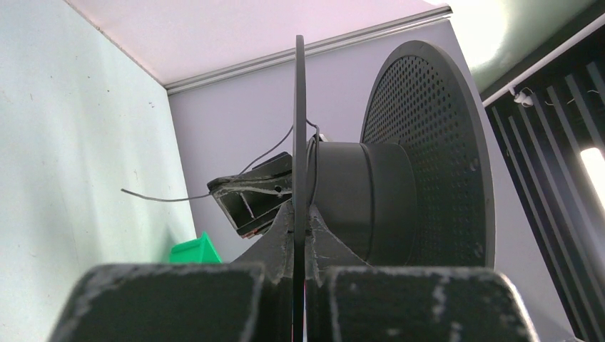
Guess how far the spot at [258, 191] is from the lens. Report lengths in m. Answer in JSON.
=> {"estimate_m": 0.330}
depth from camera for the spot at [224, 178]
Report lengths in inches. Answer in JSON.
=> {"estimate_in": 11.7}
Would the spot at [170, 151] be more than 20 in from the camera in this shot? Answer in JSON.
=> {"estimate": true}
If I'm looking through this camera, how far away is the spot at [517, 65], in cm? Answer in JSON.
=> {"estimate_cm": 203.7}
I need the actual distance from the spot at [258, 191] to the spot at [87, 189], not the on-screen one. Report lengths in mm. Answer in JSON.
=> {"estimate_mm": 333}
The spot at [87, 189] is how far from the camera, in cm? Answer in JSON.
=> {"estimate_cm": 48.2}
